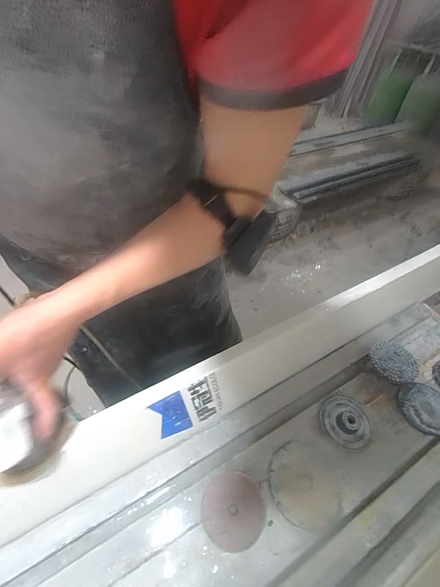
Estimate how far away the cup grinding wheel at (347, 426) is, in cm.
40.1
